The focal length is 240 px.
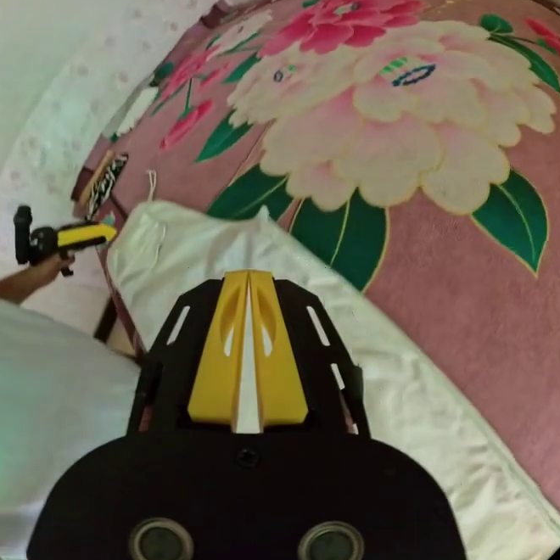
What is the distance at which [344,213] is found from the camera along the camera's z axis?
34.6cm

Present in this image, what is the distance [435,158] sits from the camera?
300mm

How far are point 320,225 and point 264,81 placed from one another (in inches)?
22.99

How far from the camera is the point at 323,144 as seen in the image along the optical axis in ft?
1.328

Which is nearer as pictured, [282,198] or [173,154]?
[282,198]

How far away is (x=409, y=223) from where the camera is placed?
29.7 centimetres

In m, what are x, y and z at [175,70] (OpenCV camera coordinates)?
(-0.719, -1.576, 1.247)

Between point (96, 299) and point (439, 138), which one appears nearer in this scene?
point (439, 138)

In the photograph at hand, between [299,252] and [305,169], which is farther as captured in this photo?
[305,169]

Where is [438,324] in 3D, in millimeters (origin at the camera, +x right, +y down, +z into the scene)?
(189, 52, 250)

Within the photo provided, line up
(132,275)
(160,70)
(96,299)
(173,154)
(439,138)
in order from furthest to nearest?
(96,299), (160,70), (173,154), (132,275), (439,138)

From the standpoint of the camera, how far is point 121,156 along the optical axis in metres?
1.042

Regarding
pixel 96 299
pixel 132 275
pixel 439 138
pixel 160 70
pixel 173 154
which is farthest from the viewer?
pixel 96 299

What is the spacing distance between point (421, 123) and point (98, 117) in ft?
6.845

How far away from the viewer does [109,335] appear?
2.241 m

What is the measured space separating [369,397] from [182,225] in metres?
0.482

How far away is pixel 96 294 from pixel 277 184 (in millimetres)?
2408

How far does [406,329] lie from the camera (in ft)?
0.866

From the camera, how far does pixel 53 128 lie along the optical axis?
102.6cm

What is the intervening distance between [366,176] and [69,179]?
2138mm

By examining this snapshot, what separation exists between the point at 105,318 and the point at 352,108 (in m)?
2.775

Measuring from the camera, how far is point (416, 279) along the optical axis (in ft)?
0.903

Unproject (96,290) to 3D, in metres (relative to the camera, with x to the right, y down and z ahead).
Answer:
(-1.824, 0.111, 1.929)
